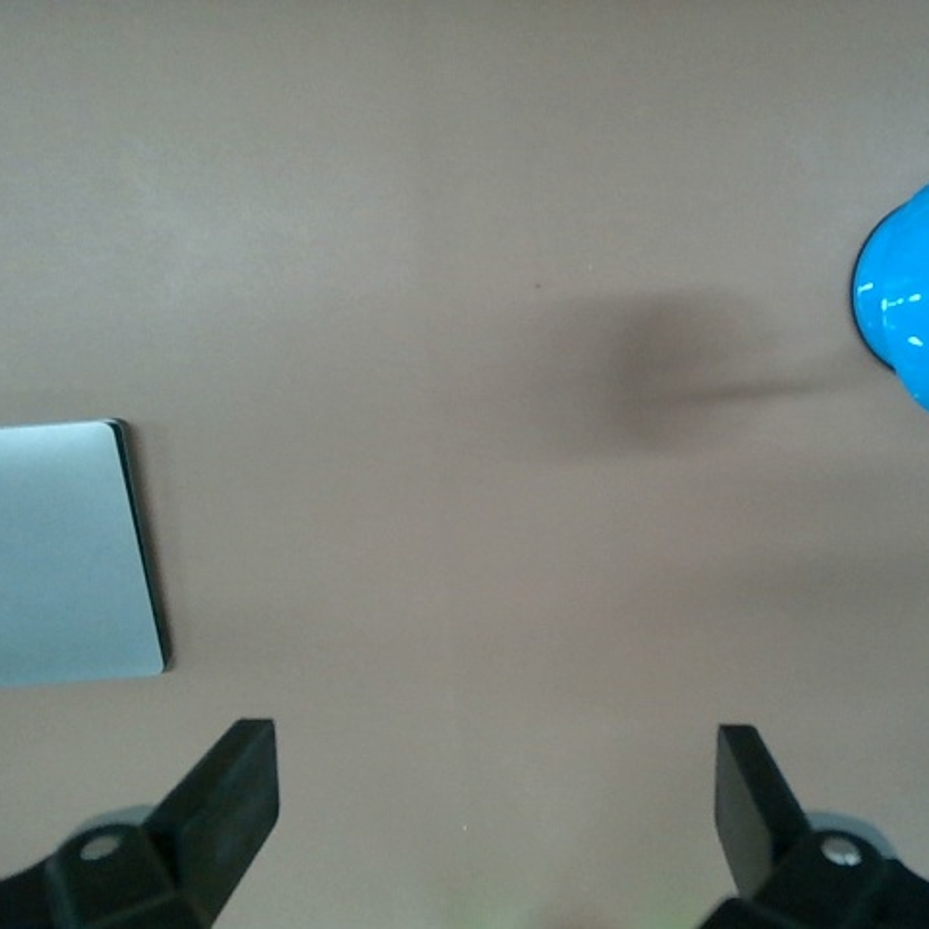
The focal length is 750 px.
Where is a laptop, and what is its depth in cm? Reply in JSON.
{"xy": [41, 595], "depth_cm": 59.4}
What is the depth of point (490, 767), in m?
0.643
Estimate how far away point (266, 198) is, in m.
0.553
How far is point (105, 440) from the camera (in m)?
0.572
